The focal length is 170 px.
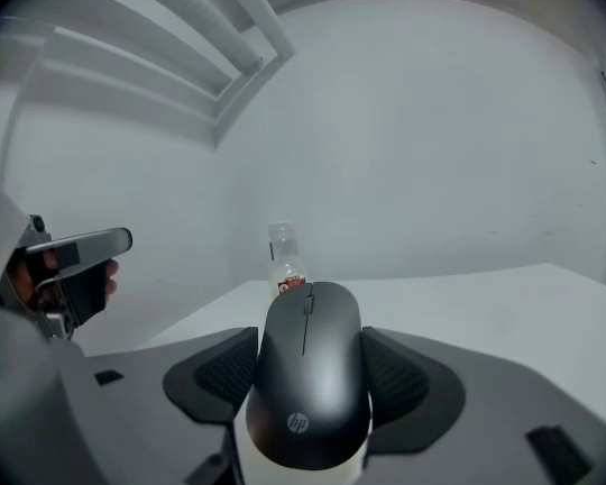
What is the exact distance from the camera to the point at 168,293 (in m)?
0.600

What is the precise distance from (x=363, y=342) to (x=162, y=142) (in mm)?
949

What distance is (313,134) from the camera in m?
0.651

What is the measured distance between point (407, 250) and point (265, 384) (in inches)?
26.45

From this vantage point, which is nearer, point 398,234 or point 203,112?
point 398,234

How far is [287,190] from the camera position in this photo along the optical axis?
2.386 ft

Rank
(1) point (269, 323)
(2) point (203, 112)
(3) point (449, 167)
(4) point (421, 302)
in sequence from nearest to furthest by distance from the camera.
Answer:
(1) point (269, 323), (4) point (421, 302), (3) point (449, 167), (2) point (203, 112)

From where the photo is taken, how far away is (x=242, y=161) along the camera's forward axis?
787 millimetres

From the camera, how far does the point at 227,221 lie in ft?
2.864

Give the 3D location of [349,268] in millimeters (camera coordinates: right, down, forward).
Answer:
(193, 109, 682)

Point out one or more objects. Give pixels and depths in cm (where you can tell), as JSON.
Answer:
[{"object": "white table", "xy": [506, 310]}, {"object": "dark grey computer mouse", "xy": [310, 377], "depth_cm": 6.6}, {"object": "red label", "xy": [292, 283]}, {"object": "white wall", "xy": [451, 130]}]

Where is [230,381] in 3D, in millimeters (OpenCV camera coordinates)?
(-33, 62, 60)

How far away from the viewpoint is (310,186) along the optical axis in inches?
27.15

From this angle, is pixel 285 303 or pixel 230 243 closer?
pixel 285 303

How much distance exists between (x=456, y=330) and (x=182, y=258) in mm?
936

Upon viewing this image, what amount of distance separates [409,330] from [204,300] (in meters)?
0.860

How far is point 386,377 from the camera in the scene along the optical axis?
0.060 m

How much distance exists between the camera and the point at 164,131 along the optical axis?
22.07 inches
